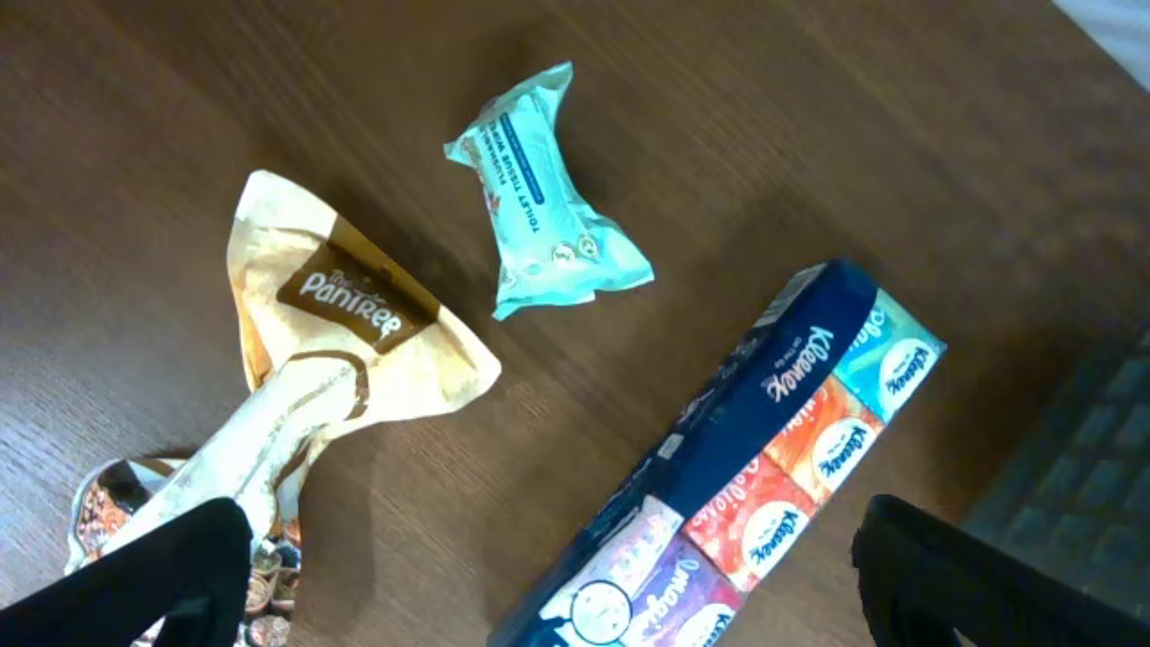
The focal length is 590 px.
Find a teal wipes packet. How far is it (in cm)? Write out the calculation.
Pixel: (568, 254)
Endpoints: (507, 93), (577, 303)
Apparent span = sqrt((577 - 507)**2 + (303 - 93)**2) = 221 px
True span ~ 11.0 cm
Distance = focal length * true span / apparent span = 590 * 11.0 / 221 = 29.4 cm
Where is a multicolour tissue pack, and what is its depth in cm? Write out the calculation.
Pixel: (701, 522)
Endpoints: (658, 444), (786, 552)
Apparent span = sqrt((786 - 658)**2 + (552 - 444)**2) = 167 px
True span ~ 7.8 cm
Distance = focal length * true span / apparent span = 590 * 7.8 / 167 = 27.6 cm
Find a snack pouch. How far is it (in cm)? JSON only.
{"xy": [365, 358], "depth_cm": 27.1}
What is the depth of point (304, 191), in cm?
29.6
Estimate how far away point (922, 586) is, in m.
0.08
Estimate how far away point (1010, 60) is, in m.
0.39
